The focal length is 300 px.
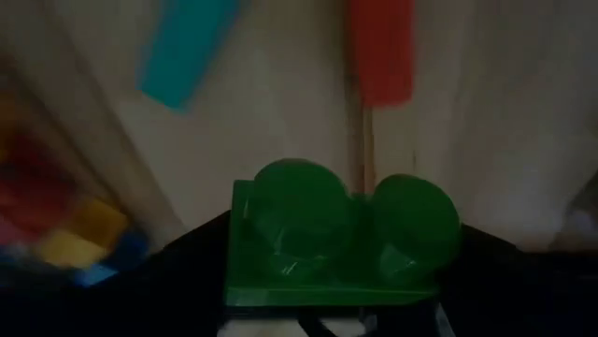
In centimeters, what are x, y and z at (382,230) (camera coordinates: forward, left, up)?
(7.3, -1.9, -1.4)

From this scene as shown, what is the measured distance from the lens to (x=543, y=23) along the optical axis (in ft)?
0.423

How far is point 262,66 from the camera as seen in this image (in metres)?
0.149

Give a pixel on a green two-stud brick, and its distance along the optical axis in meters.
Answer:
(338, 245), 0.066 meters

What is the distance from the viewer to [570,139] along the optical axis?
0.167 m

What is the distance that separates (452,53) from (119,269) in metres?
0.257

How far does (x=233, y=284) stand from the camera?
0.222 ft

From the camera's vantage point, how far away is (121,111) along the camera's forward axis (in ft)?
0.560

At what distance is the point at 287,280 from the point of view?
0.071 meters

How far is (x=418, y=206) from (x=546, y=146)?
14.6 cm

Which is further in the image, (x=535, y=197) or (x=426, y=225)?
(x=535, y=197)

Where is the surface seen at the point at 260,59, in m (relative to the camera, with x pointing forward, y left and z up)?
(0.147, 0.020, 0.053)

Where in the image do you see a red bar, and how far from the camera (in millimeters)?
(382, 49), 127 millimeters

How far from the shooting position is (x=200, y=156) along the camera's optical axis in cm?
19.0

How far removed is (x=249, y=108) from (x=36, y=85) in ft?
0.376

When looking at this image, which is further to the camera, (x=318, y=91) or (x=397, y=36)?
(x=318, y=91)

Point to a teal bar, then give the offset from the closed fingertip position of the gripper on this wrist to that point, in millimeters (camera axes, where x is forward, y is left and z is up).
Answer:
(187, 47), offset (21, 60, 71)

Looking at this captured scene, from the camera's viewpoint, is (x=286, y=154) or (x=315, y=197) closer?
(x=315, y=197)

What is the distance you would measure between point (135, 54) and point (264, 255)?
0.131 meters

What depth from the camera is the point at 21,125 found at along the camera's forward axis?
7.04 inches
